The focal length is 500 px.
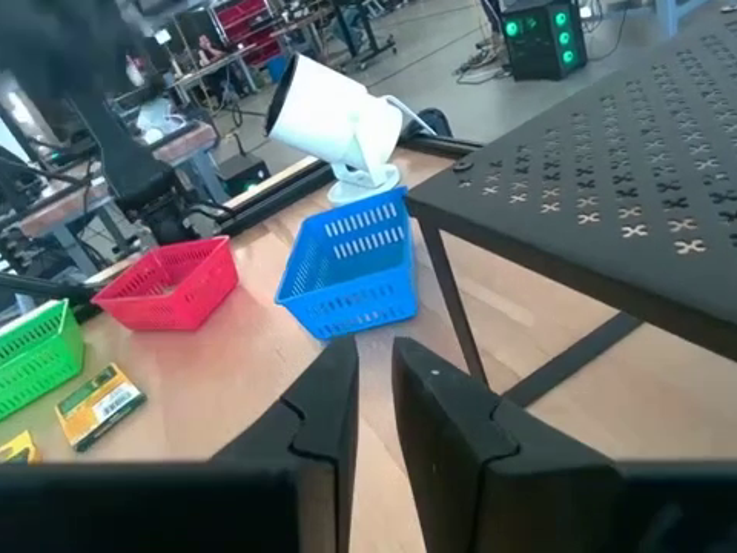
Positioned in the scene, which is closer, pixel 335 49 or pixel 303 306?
pixel 303 306

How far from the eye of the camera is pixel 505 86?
11.709 ft

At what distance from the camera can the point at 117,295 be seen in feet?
1.927

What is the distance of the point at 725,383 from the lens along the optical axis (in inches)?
10.59

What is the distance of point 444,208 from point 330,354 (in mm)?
124

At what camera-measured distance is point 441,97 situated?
3940 mm

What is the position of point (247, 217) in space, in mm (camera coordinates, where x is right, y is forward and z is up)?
(-181, 734, 88)

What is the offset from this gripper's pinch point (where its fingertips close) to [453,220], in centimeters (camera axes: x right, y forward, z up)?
(3.0, 8.9, 4.0)

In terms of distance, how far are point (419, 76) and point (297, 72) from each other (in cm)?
436.9

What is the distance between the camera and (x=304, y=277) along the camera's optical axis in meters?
0.455

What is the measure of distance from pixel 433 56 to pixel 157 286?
4824mm

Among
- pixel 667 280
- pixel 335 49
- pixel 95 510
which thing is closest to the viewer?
pixel 95 510

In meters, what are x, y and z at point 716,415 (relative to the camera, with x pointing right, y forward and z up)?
(0.170, 0.256, -0.068)

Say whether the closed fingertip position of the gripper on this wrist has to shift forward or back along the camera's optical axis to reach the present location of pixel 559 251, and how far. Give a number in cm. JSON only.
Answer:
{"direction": "forward", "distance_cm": 4.2}

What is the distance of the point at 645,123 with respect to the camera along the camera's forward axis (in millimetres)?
199

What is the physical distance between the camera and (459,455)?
6.9 cm

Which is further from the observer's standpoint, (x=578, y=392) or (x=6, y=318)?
(x=6, y=318)

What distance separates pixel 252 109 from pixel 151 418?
4449 mm

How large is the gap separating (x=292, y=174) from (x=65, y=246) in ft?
5.148

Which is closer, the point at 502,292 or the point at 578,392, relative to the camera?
the point at 578,392

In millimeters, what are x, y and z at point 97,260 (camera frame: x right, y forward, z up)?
(-1153, 2032, 69)

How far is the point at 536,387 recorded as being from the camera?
307mm

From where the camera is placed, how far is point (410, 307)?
397 mm

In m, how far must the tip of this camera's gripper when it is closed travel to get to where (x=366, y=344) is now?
0.295

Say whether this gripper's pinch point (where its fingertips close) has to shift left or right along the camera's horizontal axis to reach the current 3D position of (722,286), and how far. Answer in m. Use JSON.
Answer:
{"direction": "right", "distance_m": 0.078}

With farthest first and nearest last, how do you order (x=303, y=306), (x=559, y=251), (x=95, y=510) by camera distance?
(x=303, y=306), (x=559, y=251), (x=95, y=510)

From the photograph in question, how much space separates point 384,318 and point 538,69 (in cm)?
347.0
